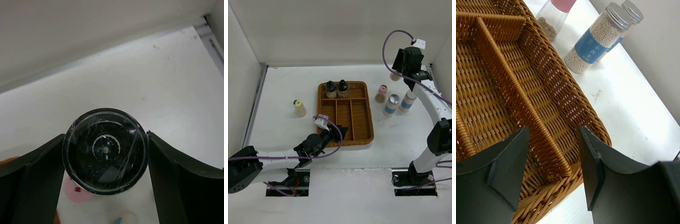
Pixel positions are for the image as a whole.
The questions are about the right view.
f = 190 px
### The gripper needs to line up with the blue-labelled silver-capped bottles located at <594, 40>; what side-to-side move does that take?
0.075 metres to the right

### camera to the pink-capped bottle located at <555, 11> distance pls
About 0.387 metres

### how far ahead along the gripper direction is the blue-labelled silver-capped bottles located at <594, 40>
About 0.260 metres

